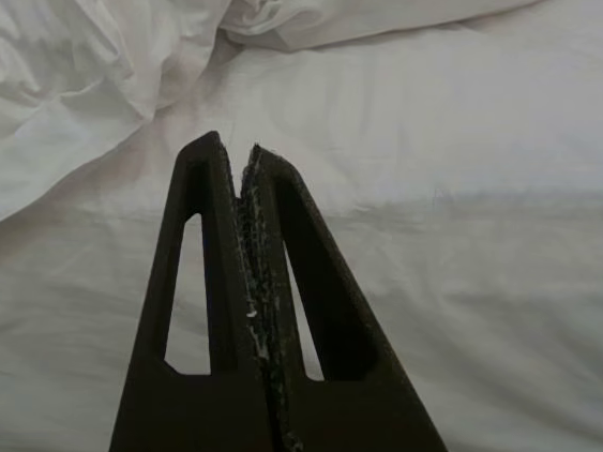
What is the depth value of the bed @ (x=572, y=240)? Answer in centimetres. About 41.3 centimetres
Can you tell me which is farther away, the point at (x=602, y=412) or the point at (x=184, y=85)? The point at (x=602, y=412)
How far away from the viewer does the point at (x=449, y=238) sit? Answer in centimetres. About 40.3 centimetres
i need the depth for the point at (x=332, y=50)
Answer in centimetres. About 45.3 centimetres
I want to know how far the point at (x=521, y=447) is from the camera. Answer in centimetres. About 49.5 centimetres
